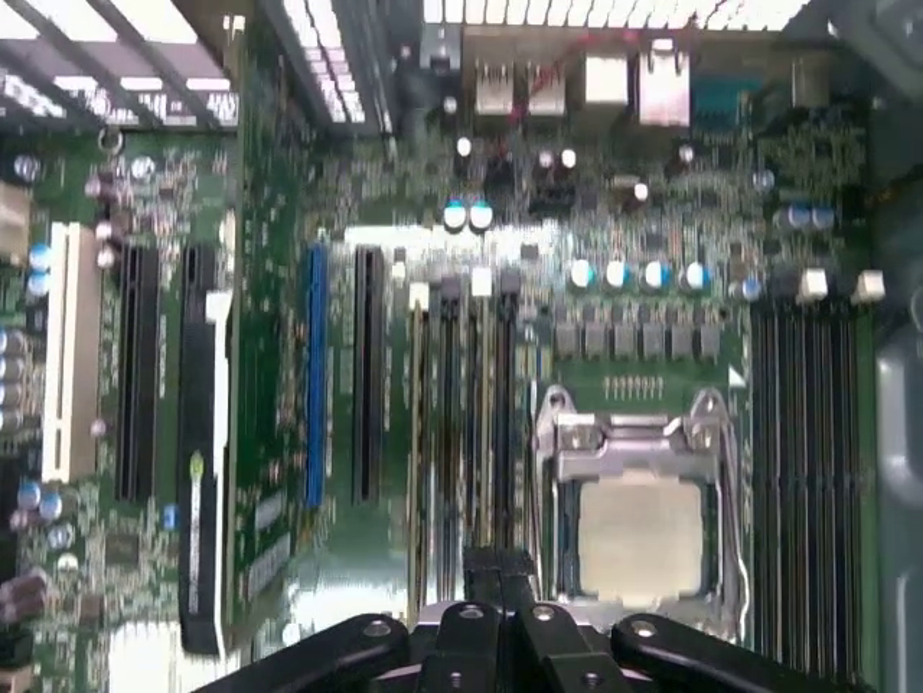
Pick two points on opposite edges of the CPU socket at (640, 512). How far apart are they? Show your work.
Real span ≈ 7.2 cm
Opposite edges: (536, 510), (740, 514)
Span in pixels = sqrt((740 - 536)^2 + (514 - 510)^2) = 204 px
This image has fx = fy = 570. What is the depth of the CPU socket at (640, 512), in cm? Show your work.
Depth = focal length * real span / span in pixels = 570 * 7.2 / 204 = 20.1 cm
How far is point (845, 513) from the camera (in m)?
0.204
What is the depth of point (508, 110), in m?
0.196
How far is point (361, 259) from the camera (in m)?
0.202
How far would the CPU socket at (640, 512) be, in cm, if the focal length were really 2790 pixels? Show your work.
Depth = focal length * real span / span in pixels = 2790 * 7.2 / 204 = 98.5 cm
